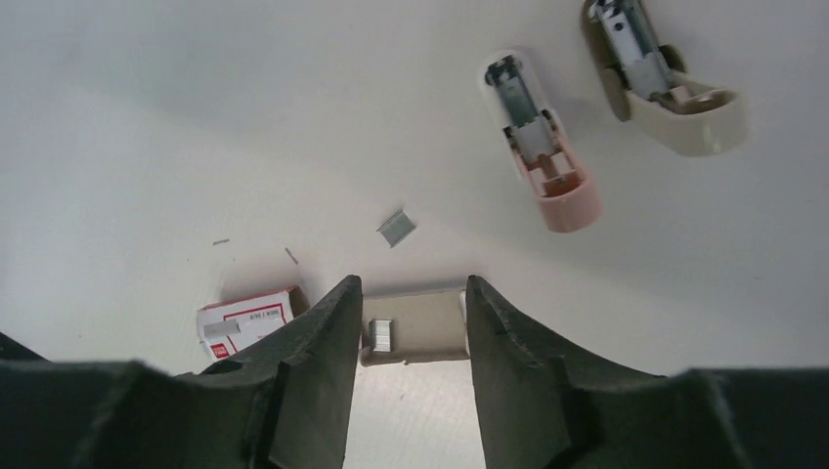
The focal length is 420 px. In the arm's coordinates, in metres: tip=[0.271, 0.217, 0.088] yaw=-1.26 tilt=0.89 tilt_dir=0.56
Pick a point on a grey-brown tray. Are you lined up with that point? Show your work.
Grey-brown tray: at (420, 322)
Going straight down, the gripper lands at: (458, 261)
Offset right in the picture ≈ -0.021 m
Offset up in the picture ≈ -0.034 m
Picture right, in the arm's axes = (cos(yaw), sin(yaw)) = (cos(-1.26), sin(-1.26)) = (0.306, -0.952)
Picture up, in the arm's axes = (-sin(yaw), cos(yaw)) = (0.952, 0.306)
Move = offset right * picture right + offset up * picture up = -0.021 * (0.306, -0.952) + (-0.034) * (0.952, 0.306) = (-0.039, 0.010) m
Goal = tip + move = (0.271, 0.217) + (-0.039, 0.010) = (0.232, 0.227) m
Length of the move = sqrt((-0.039)^2 + 0.010^2) = 0.040 m
Lined up (within 0.02 m)? 0.040 >= 0.02, so no
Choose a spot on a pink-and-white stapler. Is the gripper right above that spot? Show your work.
Pink-and-white stapler: at (543, 147)
Going straight down, the gripper lands at: (458, 261)
Offset right in the picture ≈ 0.043 m
Offset up in the picture ≈ 0.056 m
Picture right, in the arm's axes = (cos(yaw), sin(yaw)) = (cos(-1.26), sin(-1.26)) = (0.306, -0.952)
Picture up, in the arm's axes = (-sin(yaw), cos(yaw)) = (0.952, 0.306)
Move = offset right * picture right + offset up * picture up = 0.043 * (0.306, -0.952) + 0.056 * (0.952, 0.306) = (0.066, -0.024) m
Goal = tip + move = (0.271, 0.217) + (0.066, -0.024) = (0.337, 0.193) m
Length of the move = sqrt(0.066^2 + (-0.024)^2) = 0.070 m
Lined up (within 0.02 m)? 0.070 >= 0.02, so no
